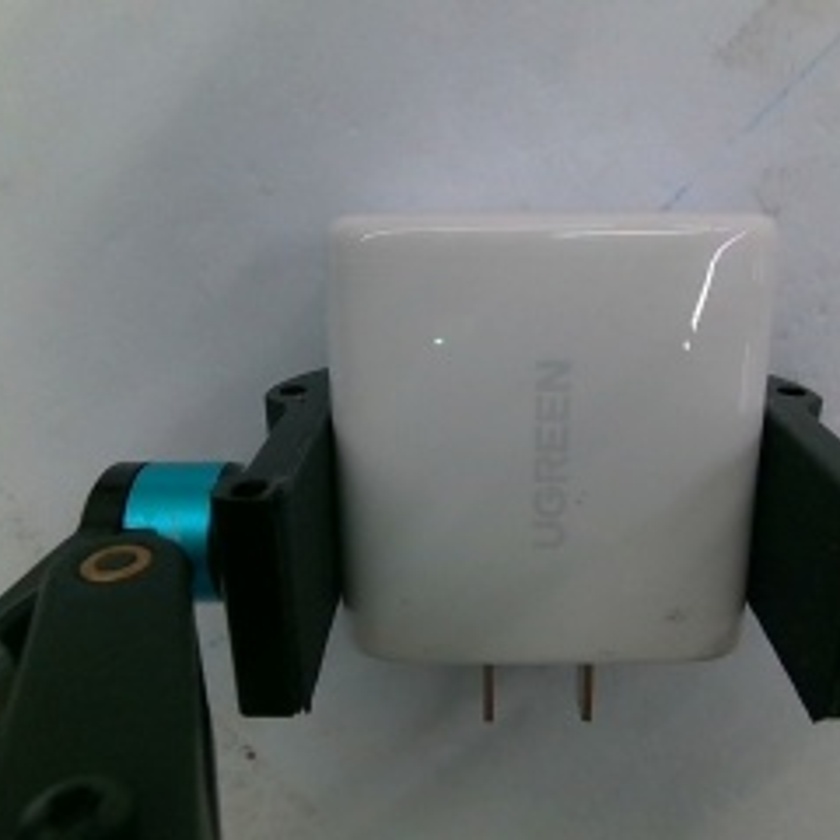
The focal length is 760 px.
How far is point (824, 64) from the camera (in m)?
0.094
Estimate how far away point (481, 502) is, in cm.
7.3
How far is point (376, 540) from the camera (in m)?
0.075
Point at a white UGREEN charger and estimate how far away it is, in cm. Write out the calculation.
Pixel: (551, 341)
Edges: (551, 218), (551, 663)
Size in the image = 663 - 218 = 445 px
True size: about 4.4 cm
Depth = focal length * true size / size in the image = 760 * 4.4 / 445 = 7.5 cm
